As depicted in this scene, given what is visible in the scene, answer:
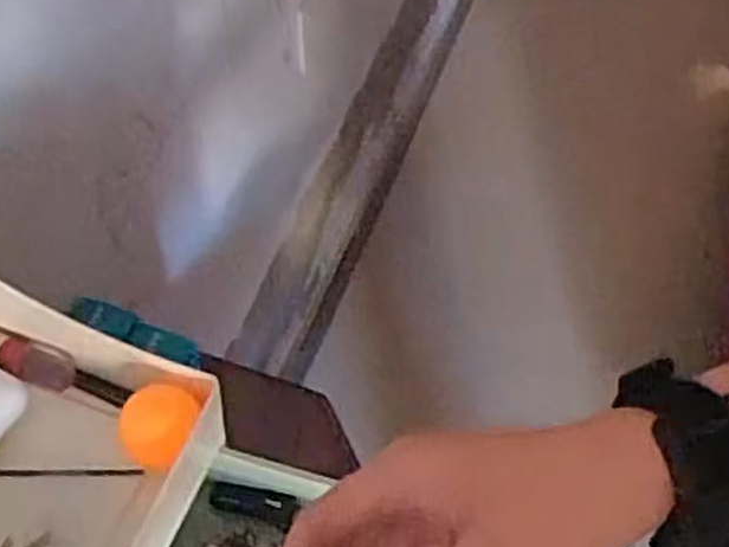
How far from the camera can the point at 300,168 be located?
117.3 centimetres

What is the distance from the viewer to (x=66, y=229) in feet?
2.26

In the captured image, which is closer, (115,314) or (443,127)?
(115,314)

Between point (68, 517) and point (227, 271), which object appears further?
point (227, 271)

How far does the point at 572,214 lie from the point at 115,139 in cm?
166.6

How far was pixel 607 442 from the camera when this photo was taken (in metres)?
0.33

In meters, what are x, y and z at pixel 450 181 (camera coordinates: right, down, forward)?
(0.186, -0.200, 2.036)

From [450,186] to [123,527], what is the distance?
168.0 cm

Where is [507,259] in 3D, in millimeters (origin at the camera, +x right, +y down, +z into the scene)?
(327, -31, 2147)

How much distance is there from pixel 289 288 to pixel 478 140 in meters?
0.90

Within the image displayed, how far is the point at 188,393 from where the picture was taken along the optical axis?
0.43 metres

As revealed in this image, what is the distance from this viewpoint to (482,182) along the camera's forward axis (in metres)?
2.07

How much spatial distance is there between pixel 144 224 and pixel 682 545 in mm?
539

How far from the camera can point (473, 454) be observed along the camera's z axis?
33.5 cm

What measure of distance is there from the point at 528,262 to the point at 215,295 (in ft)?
3.86

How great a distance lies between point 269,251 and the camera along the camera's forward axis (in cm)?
116.9

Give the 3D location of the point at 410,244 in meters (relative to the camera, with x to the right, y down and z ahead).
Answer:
(0.101, -0.064, 2.065)

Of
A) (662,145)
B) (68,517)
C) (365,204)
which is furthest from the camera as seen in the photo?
(662,145)

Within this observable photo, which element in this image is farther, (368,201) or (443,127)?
(443,127)

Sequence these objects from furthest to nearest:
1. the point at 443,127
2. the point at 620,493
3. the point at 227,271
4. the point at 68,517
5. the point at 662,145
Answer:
the point at 662,145 > the point at 443,127 > the point at 227,271 > the point at 68,517 > the point at 620,493

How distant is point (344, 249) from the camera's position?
1544 millimetres

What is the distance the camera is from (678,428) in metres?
0.32

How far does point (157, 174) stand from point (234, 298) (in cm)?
41.8
